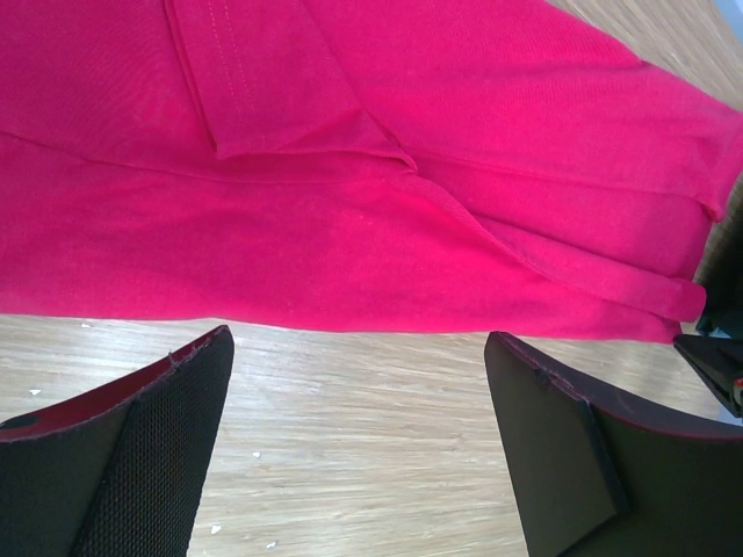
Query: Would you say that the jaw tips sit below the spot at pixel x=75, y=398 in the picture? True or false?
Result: false
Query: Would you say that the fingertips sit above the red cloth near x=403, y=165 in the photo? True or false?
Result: false
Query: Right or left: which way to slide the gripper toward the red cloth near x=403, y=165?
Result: right
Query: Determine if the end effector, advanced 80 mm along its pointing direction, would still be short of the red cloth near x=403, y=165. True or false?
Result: true
